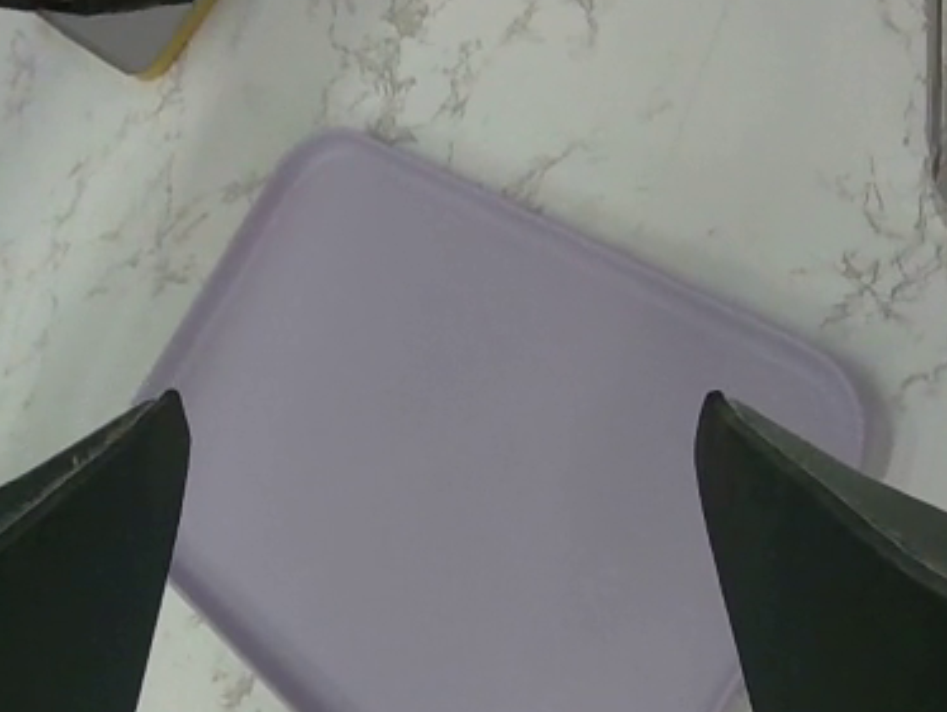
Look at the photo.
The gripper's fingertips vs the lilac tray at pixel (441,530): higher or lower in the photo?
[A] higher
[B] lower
A
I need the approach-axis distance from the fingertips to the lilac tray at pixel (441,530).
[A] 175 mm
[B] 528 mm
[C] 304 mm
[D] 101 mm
D
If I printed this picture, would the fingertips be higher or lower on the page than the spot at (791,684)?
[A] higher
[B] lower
A
